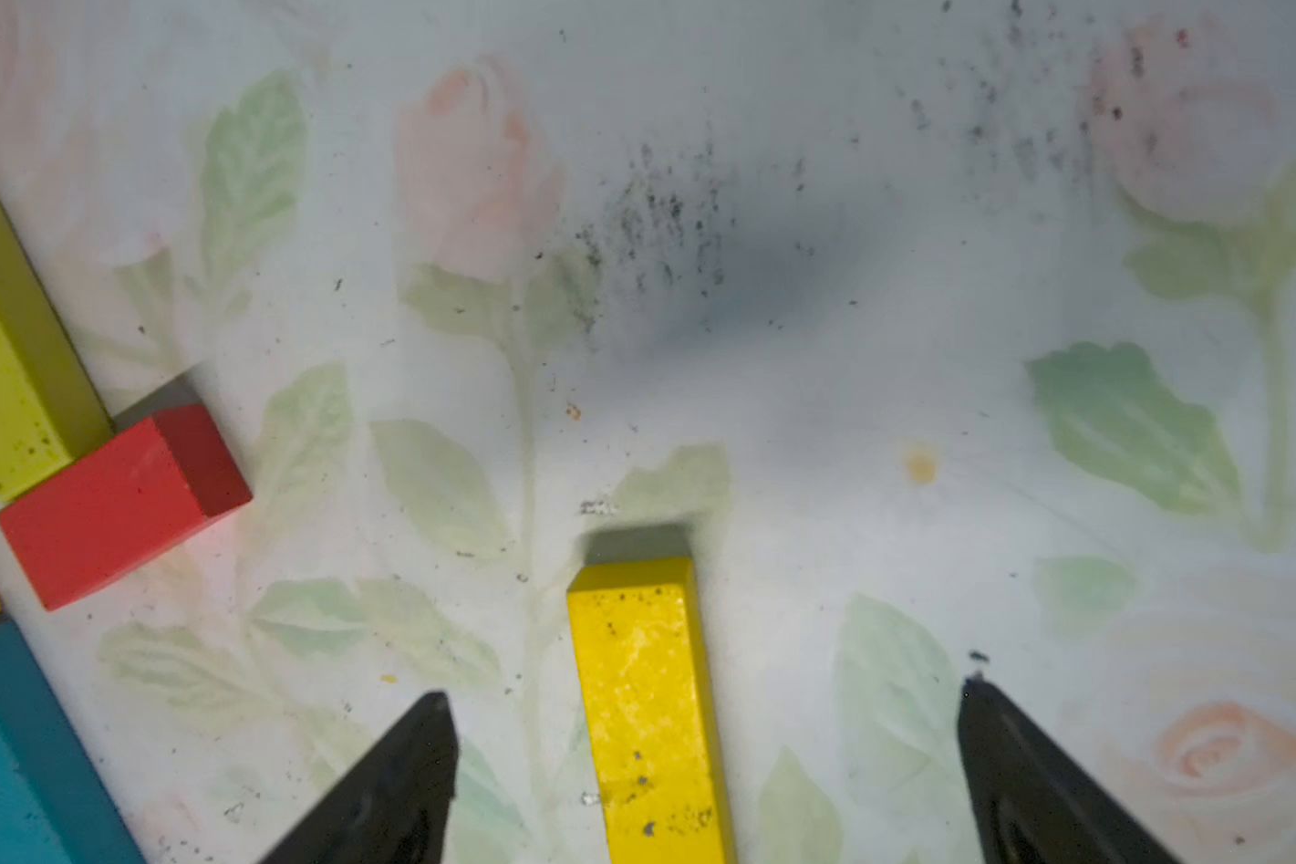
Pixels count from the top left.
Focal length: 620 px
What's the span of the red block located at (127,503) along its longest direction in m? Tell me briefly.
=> 0.065 m or so.
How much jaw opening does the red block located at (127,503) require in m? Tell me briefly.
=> 0.030 m
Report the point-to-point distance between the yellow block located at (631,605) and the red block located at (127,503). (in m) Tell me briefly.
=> About 0.137 m, straight-line.
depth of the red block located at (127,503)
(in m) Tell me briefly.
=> The depth is 0.162 m.
